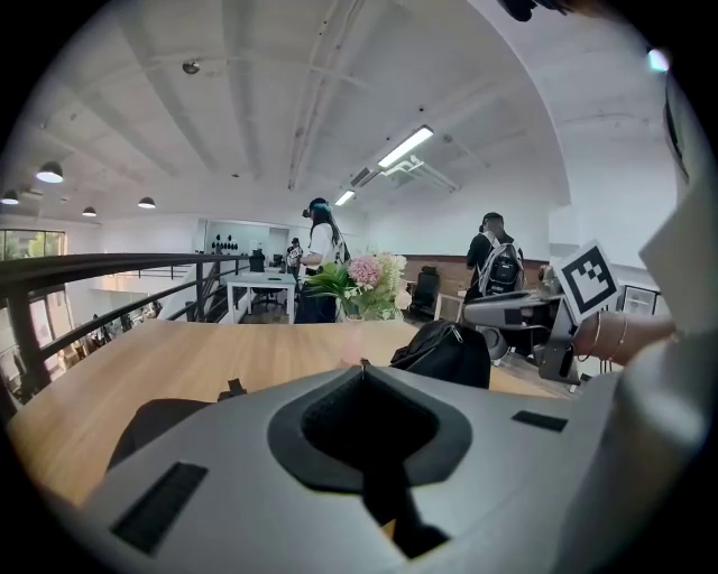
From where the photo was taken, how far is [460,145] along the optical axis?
1867mm

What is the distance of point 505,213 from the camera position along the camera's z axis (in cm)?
208.4

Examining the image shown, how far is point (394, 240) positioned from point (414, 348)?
4583mm

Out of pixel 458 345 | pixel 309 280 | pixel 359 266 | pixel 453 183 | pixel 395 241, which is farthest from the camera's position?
pixel 395 241

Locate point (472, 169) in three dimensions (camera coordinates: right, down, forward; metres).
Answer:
(2.143, -2.178, 2.475)

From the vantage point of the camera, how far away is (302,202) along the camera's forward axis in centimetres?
520.7

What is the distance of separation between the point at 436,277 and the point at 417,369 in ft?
11.118

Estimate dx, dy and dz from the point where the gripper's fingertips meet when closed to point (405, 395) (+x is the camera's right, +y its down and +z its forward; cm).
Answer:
(1.4, -0.1, -4.0)

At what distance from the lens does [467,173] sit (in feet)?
8.469

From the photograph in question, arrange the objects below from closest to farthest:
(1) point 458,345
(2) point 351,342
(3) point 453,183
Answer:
(1) point 458,345, (2) point 351,342, (3) point 453,183

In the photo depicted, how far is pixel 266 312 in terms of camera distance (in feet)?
9.251

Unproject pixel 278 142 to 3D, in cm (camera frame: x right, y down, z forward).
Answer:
(-176.4, -311.5, 284.7)

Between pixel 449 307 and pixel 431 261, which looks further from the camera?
pixel 431 261

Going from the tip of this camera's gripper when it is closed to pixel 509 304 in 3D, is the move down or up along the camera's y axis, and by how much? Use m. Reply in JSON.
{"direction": "up", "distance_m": 0.031}

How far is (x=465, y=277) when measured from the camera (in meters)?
2.787

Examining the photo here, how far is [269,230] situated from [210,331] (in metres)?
5.747

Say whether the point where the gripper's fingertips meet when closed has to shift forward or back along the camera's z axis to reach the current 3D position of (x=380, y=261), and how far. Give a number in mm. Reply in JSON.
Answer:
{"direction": "forward", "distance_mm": 236}

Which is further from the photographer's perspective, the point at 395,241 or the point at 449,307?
the point at 395,241

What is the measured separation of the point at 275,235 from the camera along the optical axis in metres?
5.304

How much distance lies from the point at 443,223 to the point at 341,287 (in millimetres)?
3557

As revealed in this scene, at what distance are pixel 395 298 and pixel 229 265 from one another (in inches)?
244.69

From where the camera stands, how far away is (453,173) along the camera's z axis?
2.802 metres

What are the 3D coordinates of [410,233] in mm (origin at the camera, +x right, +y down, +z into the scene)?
(1264, -1278, 4031)

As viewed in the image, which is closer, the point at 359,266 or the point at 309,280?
the point at 359,266

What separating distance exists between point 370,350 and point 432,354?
0.346 metres

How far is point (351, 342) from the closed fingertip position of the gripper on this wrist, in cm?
34.1

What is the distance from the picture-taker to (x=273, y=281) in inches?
75.16
